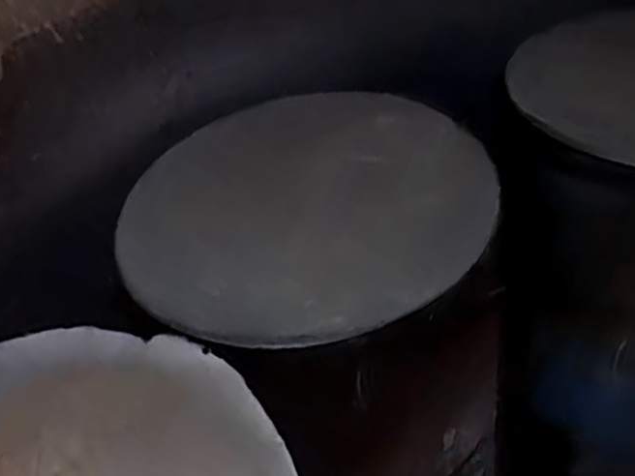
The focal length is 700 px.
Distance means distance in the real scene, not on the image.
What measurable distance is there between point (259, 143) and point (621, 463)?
824 millimetres

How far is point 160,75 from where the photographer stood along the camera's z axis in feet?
3.010

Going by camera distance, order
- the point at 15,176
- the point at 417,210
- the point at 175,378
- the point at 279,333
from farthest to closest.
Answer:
the point at 15,176 → the point at 417,210 → the point at 279,333 → the point at 175,378

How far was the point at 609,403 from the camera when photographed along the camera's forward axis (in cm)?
99.9

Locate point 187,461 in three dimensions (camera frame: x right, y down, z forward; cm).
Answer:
(-8.9, 15.3, 48.3)

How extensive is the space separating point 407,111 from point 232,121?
203 mm

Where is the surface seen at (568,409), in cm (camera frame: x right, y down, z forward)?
(38.3, 26.2, 105.8)

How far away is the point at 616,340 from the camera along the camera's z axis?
2.983ft

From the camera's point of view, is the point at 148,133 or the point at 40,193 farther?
the point at 148,133

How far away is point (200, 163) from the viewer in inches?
30.46

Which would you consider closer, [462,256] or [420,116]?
[462,256]

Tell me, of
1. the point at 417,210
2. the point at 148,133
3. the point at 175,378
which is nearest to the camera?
the point at 175,378

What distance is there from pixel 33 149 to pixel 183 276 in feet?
0.921

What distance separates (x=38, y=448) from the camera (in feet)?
1.631

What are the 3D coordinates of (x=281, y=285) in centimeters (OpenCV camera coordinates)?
(-3.2, 4.2, 61.3)

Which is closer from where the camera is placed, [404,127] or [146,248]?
[146,248]

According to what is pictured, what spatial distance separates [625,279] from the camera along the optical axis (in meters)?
0.839

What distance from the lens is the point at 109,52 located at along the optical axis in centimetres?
84.5

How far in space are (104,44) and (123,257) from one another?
289 millimetres

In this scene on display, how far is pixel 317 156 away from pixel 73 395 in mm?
361

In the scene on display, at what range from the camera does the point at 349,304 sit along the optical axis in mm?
585

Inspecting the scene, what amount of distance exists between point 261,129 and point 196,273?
0.213m

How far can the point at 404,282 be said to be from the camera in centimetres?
58.5
